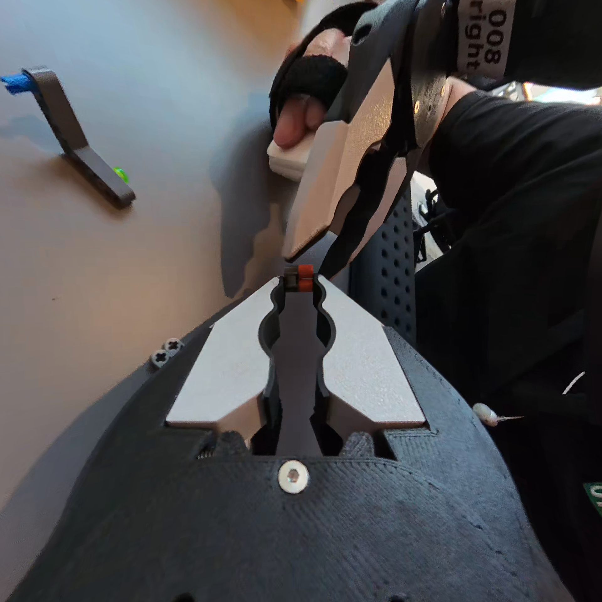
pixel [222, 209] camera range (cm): 16.2
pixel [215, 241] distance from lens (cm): 15.5
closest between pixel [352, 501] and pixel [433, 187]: pixel [352, 501]
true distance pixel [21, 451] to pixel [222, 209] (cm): 14.2
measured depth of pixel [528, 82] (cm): 13.7
